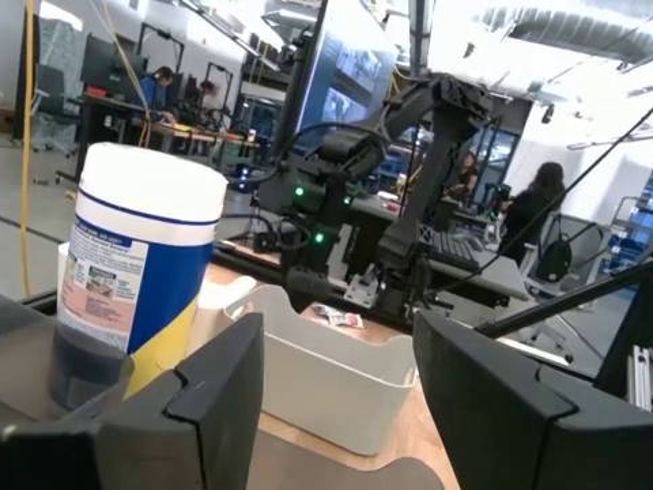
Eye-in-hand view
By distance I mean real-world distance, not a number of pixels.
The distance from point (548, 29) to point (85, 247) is 4838 millimetres.
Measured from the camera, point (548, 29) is 4119 millimetres away.
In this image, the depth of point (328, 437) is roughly 401 millimetres.
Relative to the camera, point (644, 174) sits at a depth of 4575 millimetres.
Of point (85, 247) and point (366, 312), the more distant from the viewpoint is point (366, 312).
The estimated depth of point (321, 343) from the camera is 503 millimetres.
